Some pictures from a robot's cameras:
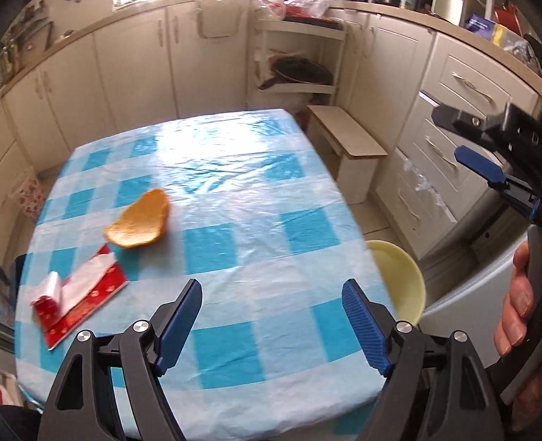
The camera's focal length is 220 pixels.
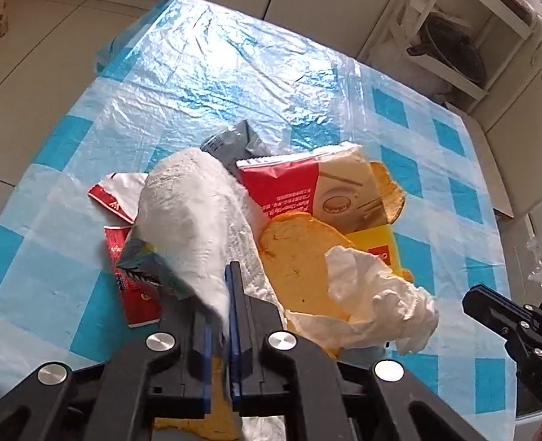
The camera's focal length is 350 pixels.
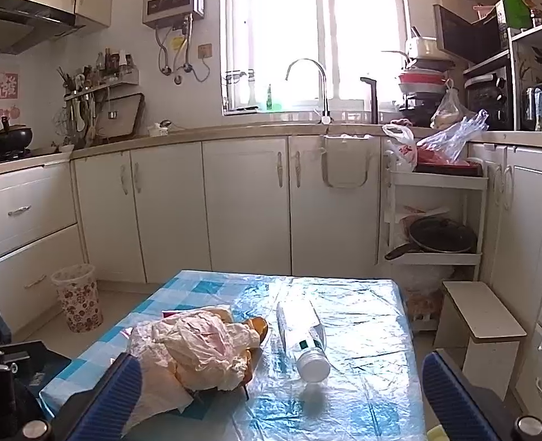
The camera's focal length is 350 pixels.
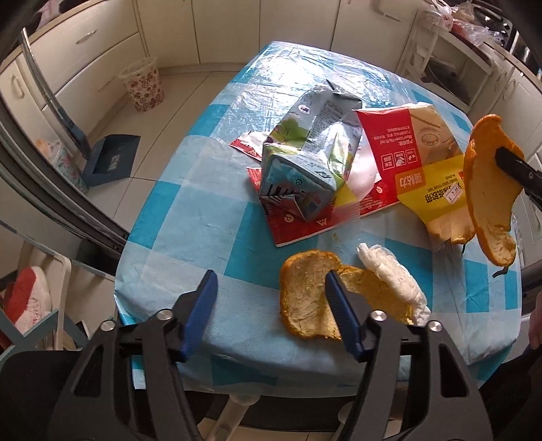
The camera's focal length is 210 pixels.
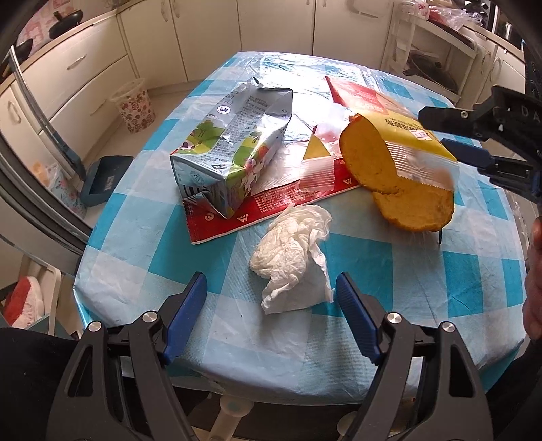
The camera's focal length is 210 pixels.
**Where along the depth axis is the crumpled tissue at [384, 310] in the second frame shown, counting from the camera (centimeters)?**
17.1 centimeters

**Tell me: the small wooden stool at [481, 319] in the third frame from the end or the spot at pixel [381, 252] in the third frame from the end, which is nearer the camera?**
The small wooden stool at [481, 319] in the third frame from the end

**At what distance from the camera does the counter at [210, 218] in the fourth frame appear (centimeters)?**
14.6 centimeters

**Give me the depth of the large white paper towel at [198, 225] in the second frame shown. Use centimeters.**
10.1 centimeters

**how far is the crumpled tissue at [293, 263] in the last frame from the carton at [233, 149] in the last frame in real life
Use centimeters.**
8.3 centimeters

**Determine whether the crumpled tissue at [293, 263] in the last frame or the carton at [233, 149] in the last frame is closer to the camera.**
The crumpled tissue

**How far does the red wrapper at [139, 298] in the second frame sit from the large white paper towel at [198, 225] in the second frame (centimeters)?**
12.4 centimeters

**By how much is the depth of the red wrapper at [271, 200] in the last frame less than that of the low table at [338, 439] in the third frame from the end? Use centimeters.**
14.6 centimeters

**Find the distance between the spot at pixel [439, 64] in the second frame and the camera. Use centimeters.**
87.5 centimeters

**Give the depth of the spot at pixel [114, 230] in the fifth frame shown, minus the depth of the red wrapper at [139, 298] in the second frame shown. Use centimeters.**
-5.9 centimeters

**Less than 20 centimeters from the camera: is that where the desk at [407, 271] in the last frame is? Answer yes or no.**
Yes

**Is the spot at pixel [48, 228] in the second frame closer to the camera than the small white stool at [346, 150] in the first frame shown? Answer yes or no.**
Yes

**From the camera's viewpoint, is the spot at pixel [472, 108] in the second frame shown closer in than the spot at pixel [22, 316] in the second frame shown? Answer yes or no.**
No

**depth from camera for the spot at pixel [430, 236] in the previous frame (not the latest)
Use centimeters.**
14.0 centimeters

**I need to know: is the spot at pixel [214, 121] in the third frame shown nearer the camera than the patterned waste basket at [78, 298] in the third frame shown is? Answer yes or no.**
No

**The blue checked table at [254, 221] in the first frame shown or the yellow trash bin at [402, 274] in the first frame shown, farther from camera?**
The yellow trash bin

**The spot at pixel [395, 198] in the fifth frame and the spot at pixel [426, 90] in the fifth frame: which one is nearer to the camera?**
The spot at pixel [395, 198] in the fifth frame

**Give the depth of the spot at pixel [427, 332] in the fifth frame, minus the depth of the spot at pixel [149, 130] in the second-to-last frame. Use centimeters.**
-73.4 centimeters

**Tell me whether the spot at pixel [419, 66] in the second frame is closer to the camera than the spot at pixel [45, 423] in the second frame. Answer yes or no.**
No

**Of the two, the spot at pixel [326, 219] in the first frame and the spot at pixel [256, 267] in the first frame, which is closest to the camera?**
The spot at pixel [256, 267] in the first frame

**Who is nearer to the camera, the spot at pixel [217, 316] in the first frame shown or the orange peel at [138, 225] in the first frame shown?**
The spot at pixel [217, 316] in the first frame shown

